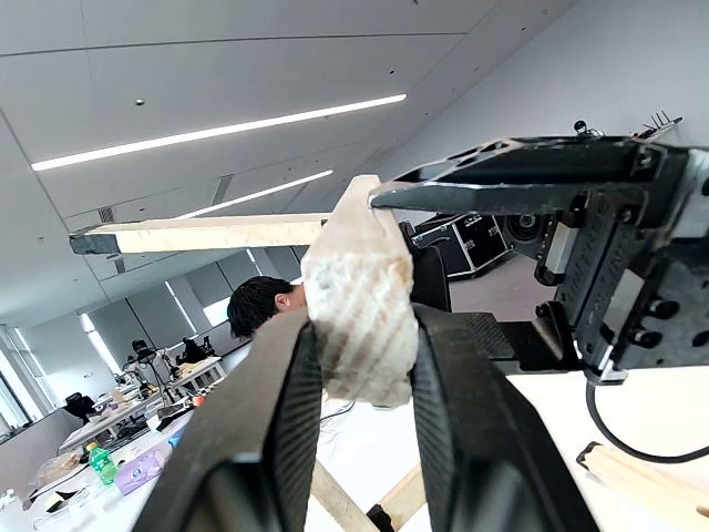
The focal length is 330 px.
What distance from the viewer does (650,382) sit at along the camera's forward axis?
45.1cm

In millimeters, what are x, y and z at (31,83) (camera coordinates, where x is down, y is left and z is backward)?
(-1232, 1968, -1952)

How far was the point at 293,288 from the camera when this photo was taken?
4.142 ft

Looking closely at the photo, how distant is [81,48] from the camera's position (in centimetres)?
191.8

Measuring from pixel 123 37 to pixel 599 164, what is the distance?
281.1 cm

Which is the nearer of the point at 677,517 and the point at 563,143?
the point at 563,143

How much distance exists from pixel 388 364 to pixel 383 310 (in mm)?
14

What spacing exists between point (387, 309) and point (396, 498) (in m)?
0.262

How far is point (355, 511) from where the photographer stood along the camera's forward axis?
0.834ft

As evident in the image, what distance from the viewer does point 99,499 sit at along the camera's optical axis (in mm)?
1078

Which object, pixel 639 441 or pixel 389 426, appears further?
pixel 389 426

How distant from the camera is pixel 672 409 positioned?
39.5 centimetres

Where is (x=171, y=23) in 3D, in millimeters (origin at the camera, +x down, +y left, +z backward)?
(-1638, 1173, -2054)

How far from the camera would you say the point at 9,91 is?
6.300 feet

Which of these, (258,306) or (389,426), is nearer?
(389,426)

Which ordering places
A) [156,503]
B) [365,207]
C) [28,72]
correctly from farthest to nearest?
[28,72]
[365,207]
[156,503]

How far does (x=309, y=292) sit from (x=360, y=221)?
0.029 meters

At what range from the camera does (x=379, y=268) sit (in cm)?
7.6

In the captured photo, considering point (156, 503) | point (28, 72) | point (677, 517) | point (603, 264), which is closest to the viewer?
point (156, 503)

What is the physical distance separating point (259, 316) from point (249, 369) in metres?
1.155

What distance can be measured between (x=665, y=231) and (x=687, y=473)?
0.366 m

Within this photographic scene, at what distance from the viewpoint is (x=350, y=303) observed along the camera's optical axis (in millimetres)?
79

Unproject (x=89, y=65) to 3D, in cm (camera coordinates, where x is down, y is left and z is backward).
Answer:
(-138.0, 167.7, -204.2)
